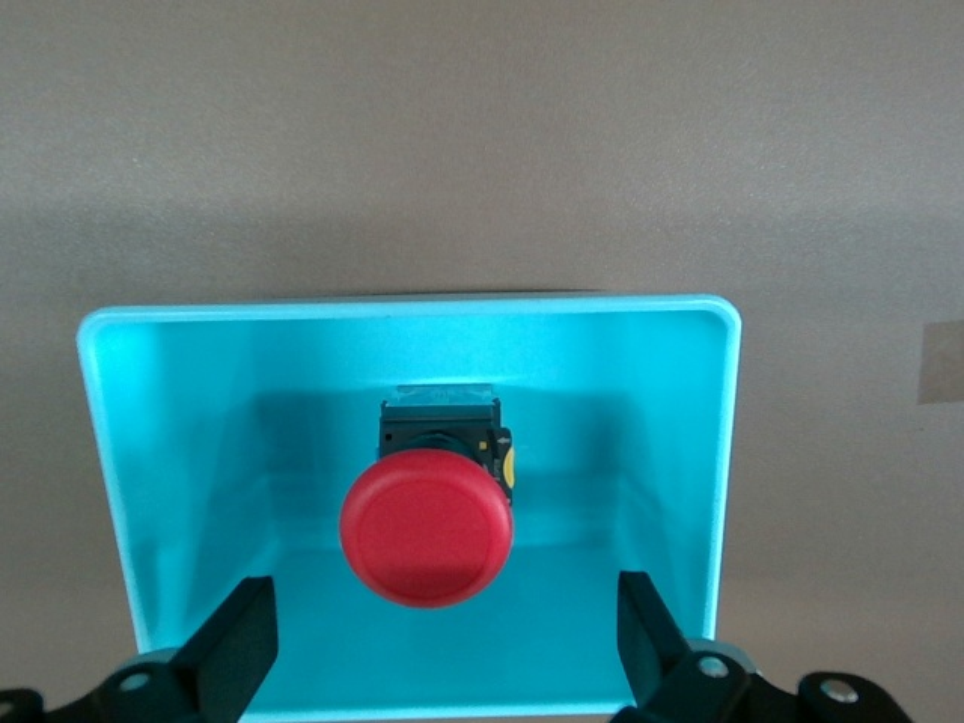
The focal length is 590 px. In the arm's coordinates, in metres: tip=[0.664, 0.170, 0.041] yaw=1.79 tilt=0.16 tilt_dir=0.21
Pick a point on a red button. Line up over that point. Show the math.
Red button: pixel (427, 518)
Spot straight below the gripper: (458, 505)
Gap right in the image ≈ -0.001 m
Gap up in the image ≈ 0.039 m (measured parallel to the ground, though from here the point appears below the landing spot)
Image right, in the arm's axes = (cos(yaw), sin(yaw)) = (cos(1.79), sin(1.79)) = (-0.217, 0.976)
Image up, in the arm's axes = (-sin(yaw), cos(yaw)) = (-0.976, -0.217)
Move = gap right × image right + gap up × image up = -0.001 × (-0.217, 0.976) + 0.039 × (-0.976, -0.217) = (-0.038, -0.009) m
New position = tip + move = (0.664, 0.170) + (-0.038, -0.009) = (0.626, 0.161) m
Distance to move = √((-0.038)² + (-0.009)²) = 0.039 m
Lined up already (within 0.02 m)? 0.039 ≥ 0.02, so no
